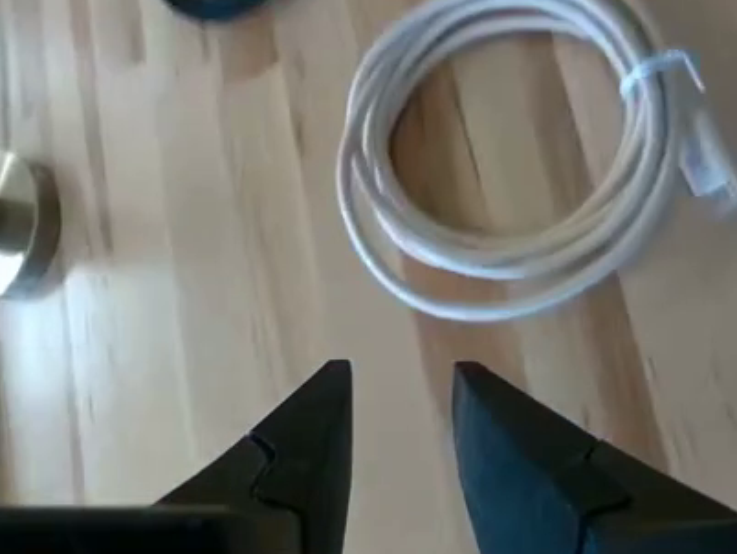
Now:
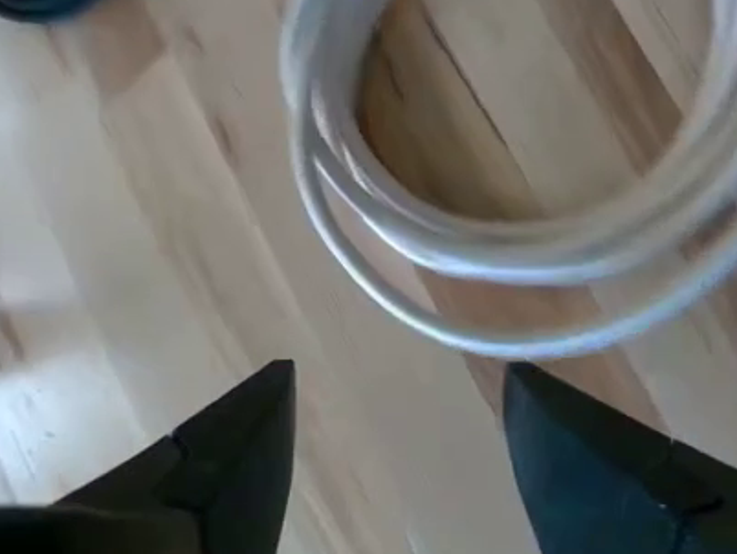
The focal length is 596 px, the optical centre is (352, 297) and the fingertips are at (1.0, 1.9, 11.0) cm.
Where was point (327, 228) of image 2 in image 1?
[347, 209]
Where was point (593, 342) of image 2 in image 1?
[491, 311]
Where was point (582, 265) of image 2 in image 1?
[506, 269]
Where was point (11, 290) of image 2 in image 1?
[117, 202]
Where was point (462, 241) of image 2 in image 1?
[434, 237]
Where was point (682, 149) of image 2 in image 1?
[585, 209]
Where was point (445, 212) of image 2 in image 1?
[428, 217]
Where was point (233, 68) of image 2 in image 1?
[319, 87]
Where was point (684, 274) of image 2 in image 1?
[565, 283]
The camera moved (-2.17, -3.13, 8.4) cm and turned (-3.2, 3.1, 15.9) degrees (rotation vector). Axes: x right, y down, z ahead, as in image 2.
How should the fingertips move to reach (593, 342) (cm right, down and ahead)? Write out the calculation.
Match in image 1: (491, 311)
Lens distortion: small
Without the rotation = (491, 311) rotated by (3.2, -3.1, -15.9) degrees = (452, 244)
Shift in x = 452 - 593 = -141 px
Pixels from centre = 452 - 352 = 100 px
Depth = (focal length * move right - pixels from centre * move ahead) / shift = (596 * (-2.17) - 100 * 8.4) / (-141) = (-1293.32 - 840) / (-141) = -2133.32 / (-141) = 15.1 cm
Right of the camera = (x - centre x) * depth / focal length = (593 - 352) * 15.1 / 596 = 6.1 cm
Down from the camera = (y - centre y) * depth / focal length = (342 - 297) * 15.1 / 596 = 1.1 cm
Offset = (right, down, depth) - fingertips = (6.1, 1.1, 15.1) - (1.0, 1.9, 11.0) = (5.1, -0.8, 4.1) cm
Is that point where the fingertips would close? no
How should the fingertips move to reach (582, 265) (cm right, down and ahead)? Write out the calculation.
Match in image 1: (506, 269)
Lens distortion: small
Without the rotation = (506, 269) rotated by (3.2, -3.1, -15.9) degrees = (455, 200)
Shift in x = 455 - 582 = -127 px
Pixels from centre = 455 - 352 = 103 px
Depth = (focal length * move right - pixels from centre * move ahead) / shift = (596 * (-2.17) - 103 * 8.4) / (-127) = (-1293.32 - 865.2) / (-127) = -2158.52 / (-127) = 17.0 cm
Right of the camera = (x - centre x) * depth / focal length = (582 - 352) * 17.0 / 596 = 6.6 cm
Down from the camera = (y - centre y) * depth / focal length = (265 - 297) * 17.0 / 596 = -0.9 cm
Offset = (right, down, depth) - fingertips = (6.6, -0.9, 17.0) - (1.0, 1.9, 11.0) = (5.6, -2.8, 6.0) cm
Is that point where the fingertips would close? no
